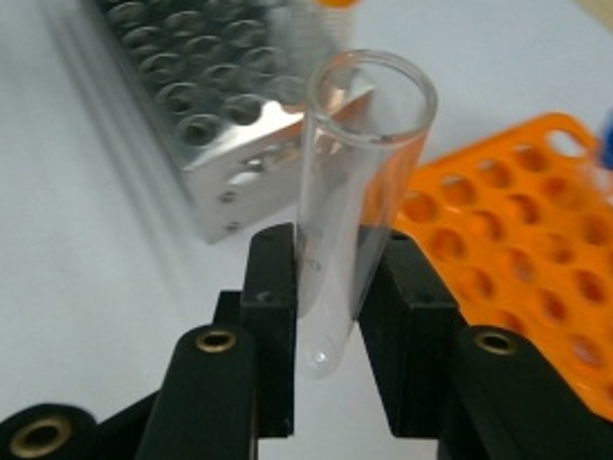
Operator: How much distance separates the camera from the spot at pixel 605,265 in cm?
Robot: That's 23 centimetres.
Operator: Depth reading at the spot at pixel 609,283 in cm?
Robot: The depth is 22 centimetres.
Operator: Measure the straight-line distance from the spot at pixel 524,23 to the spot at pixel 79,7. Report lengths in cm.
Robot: Somewhere around 34 centimetres.
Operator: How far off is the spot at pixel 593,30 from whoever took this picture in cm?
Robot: Somewhere near 37 centimetres.
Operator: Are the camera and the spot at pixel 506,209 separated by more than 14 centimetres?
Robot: yes
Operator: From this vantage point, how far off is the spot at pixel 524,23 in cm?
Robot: 37 centimetres or so.
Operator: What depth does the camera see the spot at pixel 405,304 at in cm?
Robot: 7 centimetres from the camera.
